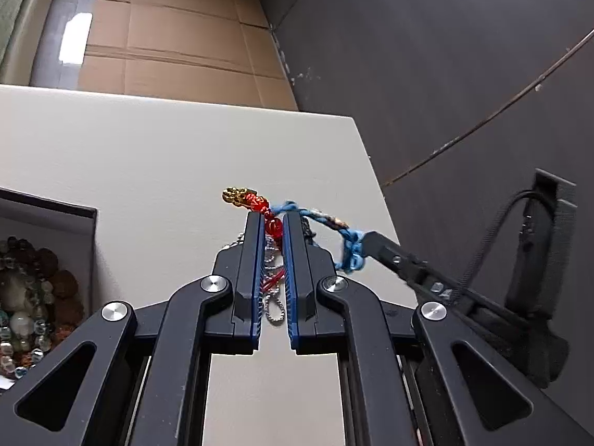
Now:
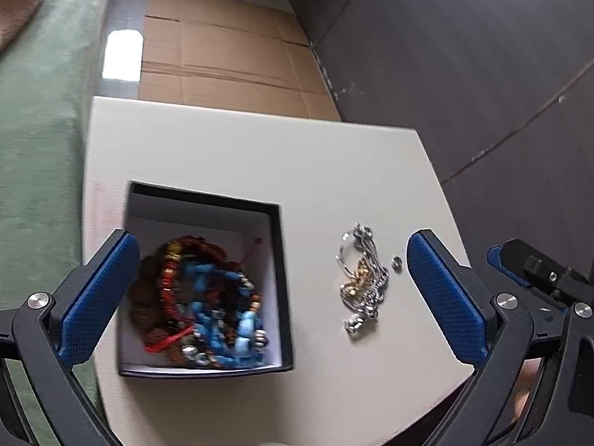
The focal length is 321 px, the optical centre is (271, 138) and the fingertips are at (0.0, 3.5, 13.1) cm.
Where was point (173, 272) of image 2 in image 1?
out of view
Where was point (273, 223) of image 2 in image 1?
[93, 228]
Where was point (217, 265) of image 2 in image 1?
[37, 272]
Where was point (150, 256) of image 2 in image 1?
out of view
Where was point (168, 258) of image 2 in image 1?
out of view
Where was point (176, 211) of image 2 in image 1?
[7, 209]
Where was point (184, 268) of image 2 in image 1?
[3, 271]
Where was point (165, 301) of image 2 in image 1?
out of view
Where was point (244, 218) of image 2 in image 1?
[70, 221]
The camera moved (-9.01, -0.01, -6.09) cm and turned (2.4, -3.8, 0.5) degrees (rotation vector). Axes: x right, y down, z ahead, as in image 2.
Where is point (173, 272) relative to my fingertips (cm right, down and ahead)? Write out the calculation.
Same point in image 1: out of view, so can't triangulate
Depth by eye: about 17.9 cm
Right of the camera: about -6.0 cm
Down from the camera: about 8.2 cm
Offset = (right, down, depth) - fingertips = (-6.0, 8.2, 17.9) - (0.0, 3.5, 13.1) = (-6.0, 4.7, 4.8) cm
Is that point where the fingertips would close? no
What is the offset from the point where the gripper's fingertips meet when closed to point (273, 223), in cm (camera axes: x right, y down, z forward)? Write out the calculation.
Same point in image 1: (93, 228)
Lens distortion: too large to triangulate
Depth by eye: about 21.5 cm
Right of the camera = (x - centre x) * depth / focal length = (273 - 271) * 21.5 / 321 = 0.1 cm
Down from the camera = (y - centre y) * depth / focal length = (223 - 138) * 21.5 / 321 = 5.7 cm
Offset = (right, down, depth) - fingertips = (0.1, 5.7, 21.5) - (0.0, 3.5, 13.1) = (0.1, 2.2, 8.4) cm
Is that point where the fingertips would close? no
